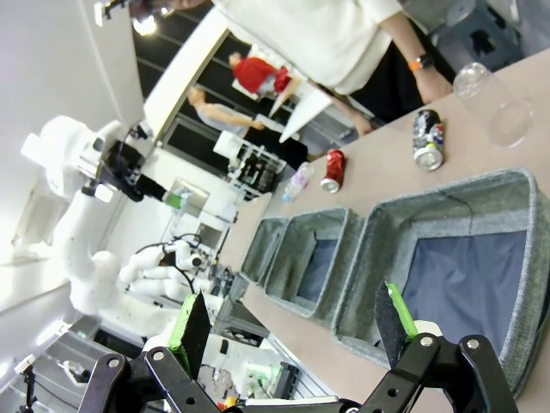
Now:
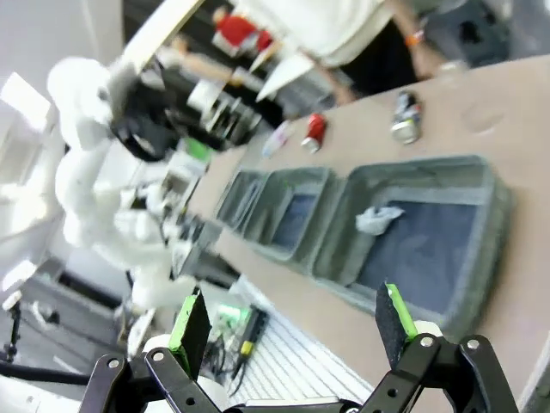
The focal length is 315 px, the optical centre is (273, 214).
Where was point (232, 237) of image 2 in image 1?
[257, 291]
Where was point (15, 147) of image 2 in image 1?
[40, 206]
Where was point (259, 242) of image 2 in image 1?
[282, 296]
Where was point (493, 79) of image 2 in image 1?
[514, 81]
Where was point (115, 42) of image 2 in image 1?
[134, 98]
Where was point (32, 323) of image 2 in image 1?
[66, 378]
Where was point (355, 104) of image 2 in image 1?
[373, 134]
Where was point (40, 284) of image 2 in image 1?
[75, 339]
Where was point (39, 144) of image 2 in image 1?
[66, 202]
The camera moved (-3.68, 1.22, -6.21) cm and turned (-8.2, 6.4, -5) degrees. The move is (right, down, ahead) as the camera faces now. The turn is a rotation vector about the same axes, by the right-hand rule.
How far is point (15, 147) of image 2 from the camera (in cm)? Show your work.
Match in image 1: (40, 206)
Lens distortion: too large to triangulate
Estimated depth ≈ 222.3 cm
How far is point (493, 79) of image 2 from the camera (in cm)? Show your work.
Match in image 1: (514, 81)
Lens distortion: too large to triangulate
Estimated depth ≈ 43.6 cm
